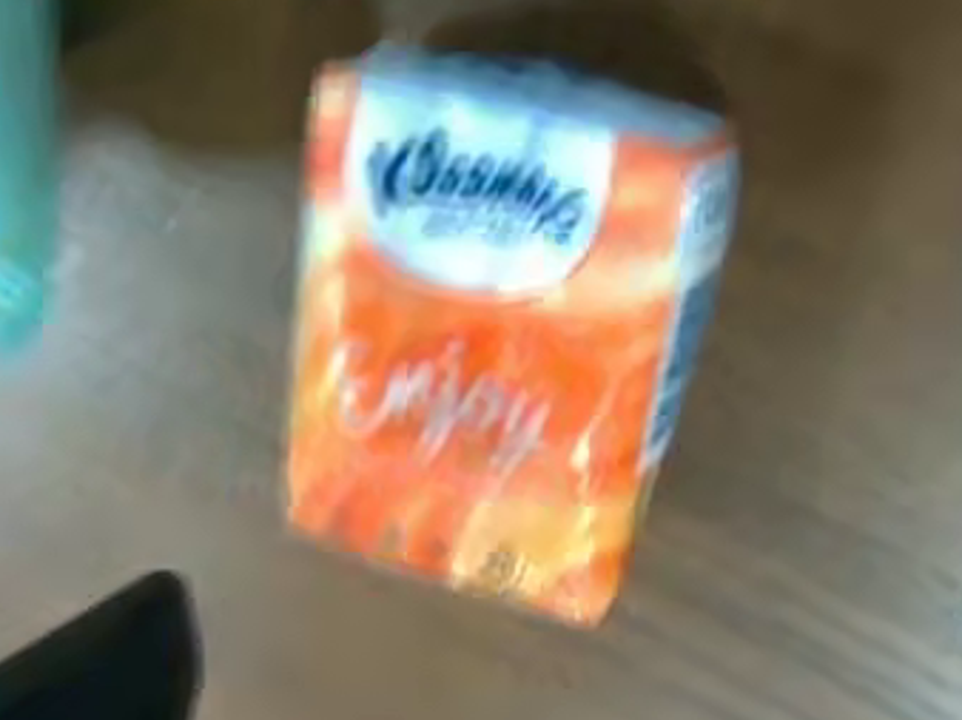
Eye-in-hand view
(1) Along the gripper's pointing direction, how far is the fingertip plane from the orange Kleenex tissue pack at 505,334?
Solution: I'd say 0.036m.
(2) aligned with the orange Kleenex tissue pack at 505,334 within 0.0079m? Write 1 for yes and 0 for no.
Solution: 0
